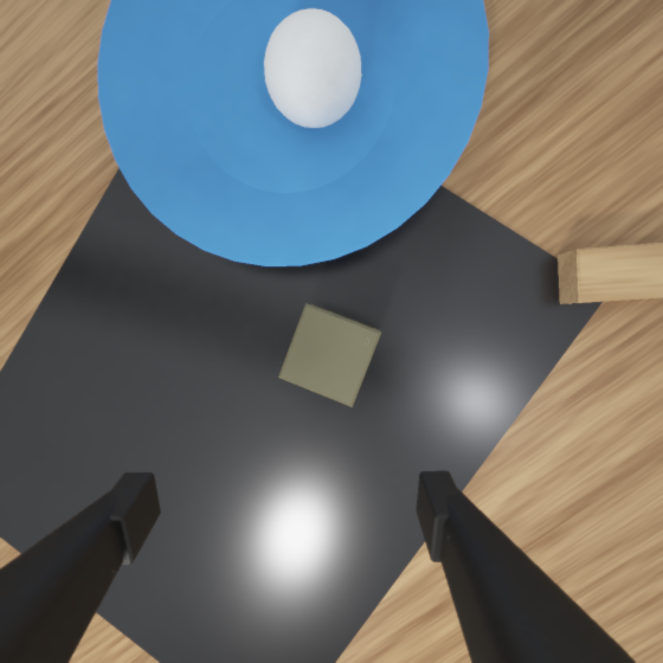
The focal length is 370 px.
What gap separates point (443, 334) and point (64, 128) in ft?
1.023

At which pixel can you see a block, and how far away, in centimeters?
[329,354], 20.6 centimeters

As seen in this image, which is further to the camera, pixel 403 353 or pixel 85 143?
pixel 85 143

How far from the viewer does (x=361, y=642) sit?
0.258 m

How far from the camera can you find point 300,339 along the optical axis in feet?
0.681

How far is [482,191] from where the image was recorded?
0.787 ft

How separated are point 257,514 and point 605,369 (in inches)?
10.00

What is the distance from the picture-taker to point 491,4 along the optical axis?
236 millimetres

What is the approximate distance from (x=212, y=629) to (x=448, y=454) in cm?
21.5

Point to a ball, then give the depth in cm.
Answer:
(313, 68), 19.1 cm

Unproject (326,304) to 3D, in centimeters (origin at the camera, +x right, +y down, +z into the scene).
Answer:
(-0.4, -1.8, 25.1)

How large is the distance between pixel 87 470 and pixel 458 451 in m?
0.271

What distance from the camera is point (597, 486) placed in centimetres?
23.8

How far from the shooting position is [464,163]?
241 millimetres

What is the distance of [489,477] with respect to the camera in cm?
24.5

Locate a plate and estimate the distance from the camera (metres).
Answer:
(264, 165), 0.249 metres

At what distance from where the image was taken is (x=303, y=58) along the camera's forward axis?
0.189 metres

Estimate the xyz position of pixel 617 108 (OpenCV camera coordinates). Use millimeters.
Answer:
(180, -140, 230)

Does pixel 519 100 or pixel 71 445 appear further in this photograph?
pixel 71 445
